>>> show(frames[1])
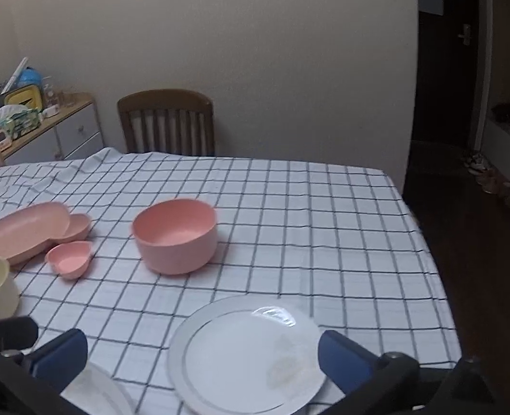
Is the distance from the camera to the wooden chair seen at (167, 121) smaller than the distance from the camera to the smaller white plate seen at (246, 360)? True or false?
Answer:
False.
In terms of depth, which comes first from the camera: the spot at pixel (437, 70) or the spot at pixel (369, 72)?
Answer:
The spot at pixel (369, 72) is closest.
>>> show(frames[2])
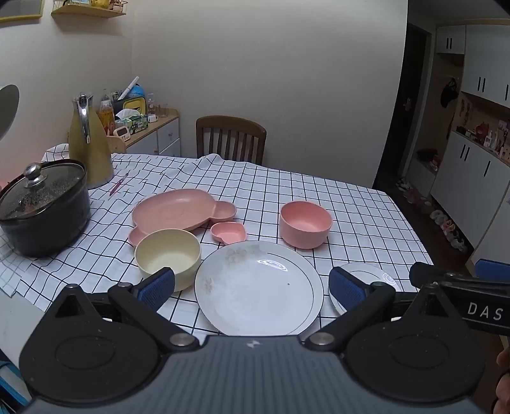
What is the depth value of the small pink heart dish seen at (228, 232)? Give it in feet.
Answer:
Around 1.7 feet.
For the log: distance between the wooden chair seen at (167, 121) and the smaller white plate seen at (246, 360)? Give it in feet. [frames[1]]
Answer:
I'd say 4.0 feet.
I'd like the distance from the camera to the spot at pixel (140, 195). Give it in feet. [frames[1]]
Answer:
The camera is 2.1 feet from the spot at pixel (140, 195).
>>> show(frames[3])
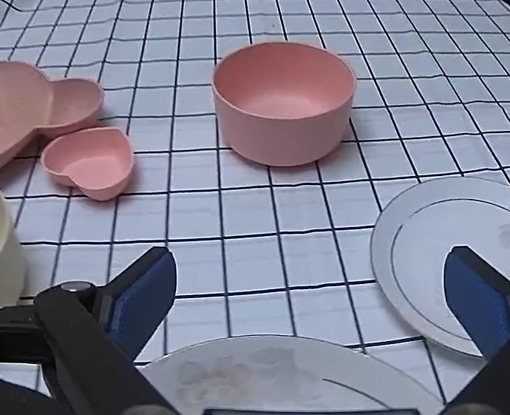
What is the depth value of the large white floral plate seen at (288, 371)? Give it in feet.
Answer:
Roughly 0.9 feet.
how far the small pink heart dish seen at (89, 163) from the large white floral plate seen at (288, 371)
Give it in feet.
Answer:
About 0.8 feet, straight-line.
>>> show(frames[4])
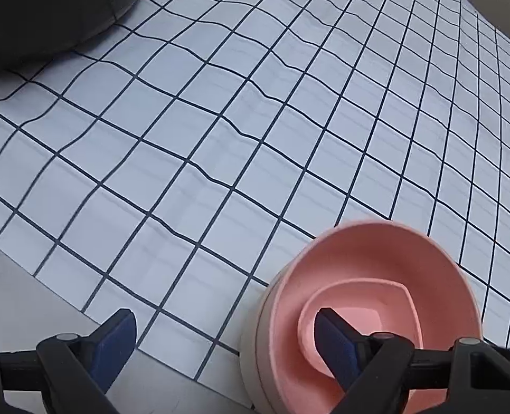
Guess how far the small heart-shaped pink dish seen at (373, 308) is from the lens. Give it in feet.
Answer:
0.6 feet, roughly.
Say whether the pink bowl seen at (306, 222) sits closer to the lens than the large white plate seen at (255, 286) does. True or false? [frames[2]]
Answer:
False.
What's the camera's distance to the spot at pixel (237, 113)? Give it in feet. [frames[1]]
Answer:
Looks like 4.5 feet.
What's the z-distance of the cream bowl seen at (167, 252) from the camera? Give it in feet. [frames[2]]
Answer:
Estimated at 1.4 feet.
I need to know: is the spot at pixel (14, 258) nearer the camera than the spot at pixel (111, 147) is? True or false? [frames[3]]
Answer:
True.
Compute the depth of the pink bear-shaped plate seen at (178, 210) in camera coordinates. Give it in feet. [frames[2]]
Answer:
It's roughly 1.8 feet from the lens.
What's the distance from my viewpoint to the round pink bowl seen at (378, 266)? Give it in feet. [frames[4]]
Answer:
About 0.6 feet from the camera.
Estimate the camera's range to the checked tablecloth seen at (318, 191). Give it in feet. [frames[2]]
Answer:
About 2.3 feet from the camera.
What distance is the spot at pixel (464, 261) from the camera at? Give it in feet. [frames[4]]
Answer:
That's 1.0 feet.
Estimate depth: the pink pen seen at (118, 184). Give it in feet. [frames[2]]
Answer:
The depth is 2.1 feet.
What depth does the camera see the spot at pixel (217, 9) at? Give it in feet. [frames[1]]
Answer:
It's about 3.8 feet away.
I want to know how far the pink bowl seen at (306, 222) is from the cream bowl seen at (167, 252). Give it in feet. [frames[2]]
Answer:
1.0 feet
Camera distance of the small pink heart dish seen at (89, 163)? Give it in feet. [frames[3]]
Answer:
Roughly 1.4 feet from the viewpoint.
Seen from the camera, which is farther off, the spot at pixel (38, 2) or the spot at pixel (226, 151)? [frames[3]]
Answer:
The spot at pixel (38, 2) is the farther one.
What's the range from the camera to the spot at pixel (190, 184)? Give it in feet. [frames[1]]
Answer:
Somewhere near 2.2 feet.
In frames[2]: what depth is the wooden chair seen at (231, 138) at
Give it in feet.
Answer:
Its depth is about 4.6 feet.
